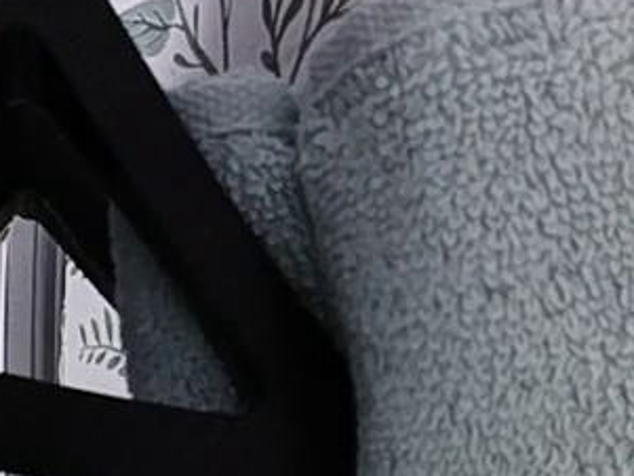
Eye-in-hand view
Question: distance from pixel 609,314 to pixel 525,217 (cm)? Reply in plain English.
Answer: A straight line from pixel 609,314 to pixel 525,217 would be 1.3 cm long.

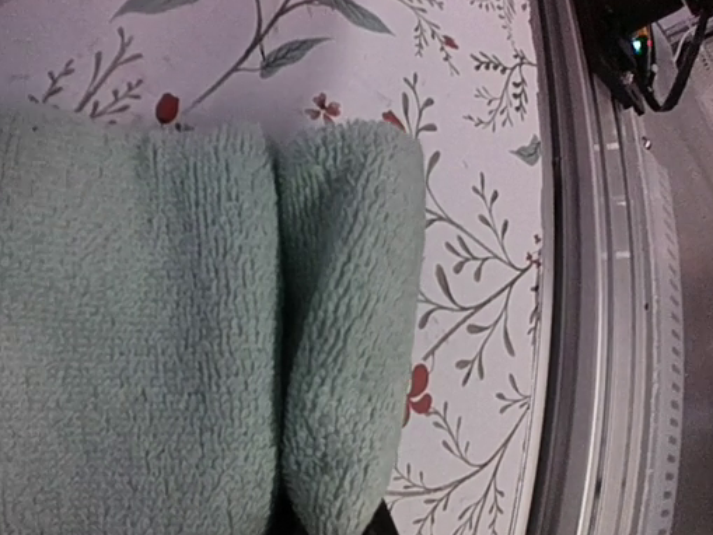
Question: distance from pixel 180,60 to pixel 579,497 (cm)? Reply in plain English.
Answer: A straight line from pixel 180,60 to pixel 579,497 would be 20.9 cm long.

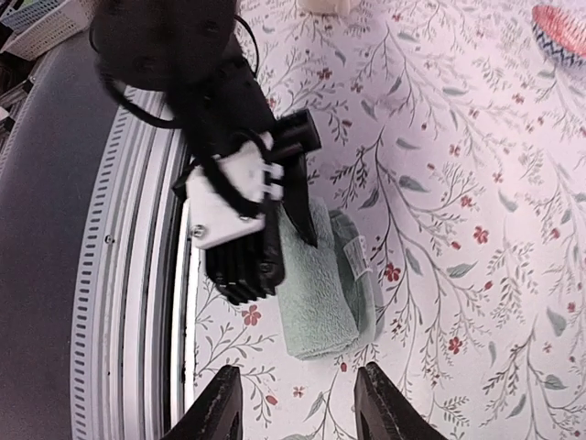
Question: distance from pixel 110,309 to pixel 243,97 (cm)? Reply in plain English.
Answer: A straight line from pixel 110,309 to pixel 243,97 would be 27.1 cm long.

